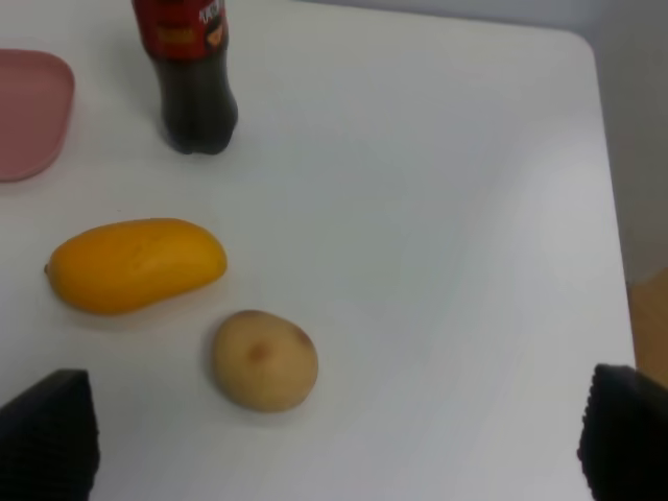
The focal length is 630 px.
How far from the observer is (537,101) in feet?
2.023

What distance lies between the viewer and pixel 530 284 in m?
0.513

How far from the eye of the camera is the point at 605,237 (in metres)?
0.543

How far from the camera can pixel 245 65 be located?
604mm

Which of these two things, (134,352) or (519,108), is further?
(519,108)

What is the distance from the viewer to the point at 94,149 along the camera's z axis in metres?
0.536

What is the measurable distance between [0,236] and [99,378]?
0.142m

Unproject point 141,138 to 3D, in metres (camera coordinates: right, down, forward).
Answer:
(-0.167, -0.097, 0.548)

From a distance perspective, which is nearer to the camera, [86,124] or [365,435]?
[365,435]

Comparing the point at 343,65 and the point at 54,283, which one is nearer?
the point at 54,283

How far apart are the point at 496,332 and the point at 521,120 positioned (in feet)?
0.732

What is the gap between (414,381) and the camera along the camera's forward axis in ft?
1.519

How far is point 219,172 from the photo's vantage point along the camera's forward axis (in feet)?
1.770

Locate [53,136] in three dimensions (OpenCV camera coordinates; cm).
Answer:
(-23.3, -9.5, 52.9)

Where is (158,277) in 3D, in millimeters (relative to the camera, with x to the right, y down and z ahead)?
(-123, 18, 441)

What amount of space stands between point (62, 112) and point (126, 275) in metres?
0.195

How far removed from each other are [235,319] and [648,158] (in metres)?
0.603

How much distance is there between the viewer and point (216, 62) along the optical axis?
45.7 centimetres

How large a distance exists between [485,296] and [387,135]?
17.5 cm

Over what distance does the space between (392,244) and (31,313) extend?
0.276m

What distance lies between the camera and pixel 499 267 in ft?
1.700
